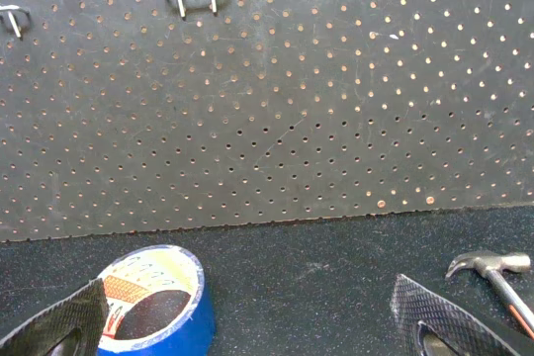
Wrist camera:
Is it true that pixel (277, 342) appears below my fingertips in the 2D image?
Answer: yes
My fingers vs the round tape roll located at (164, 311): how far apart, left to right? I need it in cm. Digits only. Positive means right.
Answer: -7
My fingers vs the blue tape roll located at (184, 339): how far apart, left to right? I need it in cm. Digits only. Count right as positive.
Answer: -4
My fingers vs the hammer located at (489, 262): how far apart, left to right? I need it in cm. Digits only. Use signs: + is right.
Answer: 19
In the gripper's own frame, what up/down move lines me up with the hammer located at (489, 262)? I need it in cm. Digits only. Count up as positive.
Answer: -11
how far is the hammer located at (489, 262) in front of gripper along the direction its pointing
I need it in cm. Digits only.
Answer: 13
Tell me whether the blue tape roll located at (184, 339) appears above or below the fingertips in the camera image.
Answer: below
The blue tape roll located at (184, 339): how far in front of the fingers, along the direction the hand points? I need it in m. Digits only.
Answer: 0.06
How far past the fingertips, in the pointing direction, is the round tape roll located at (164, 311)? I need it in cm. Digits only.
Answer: 11
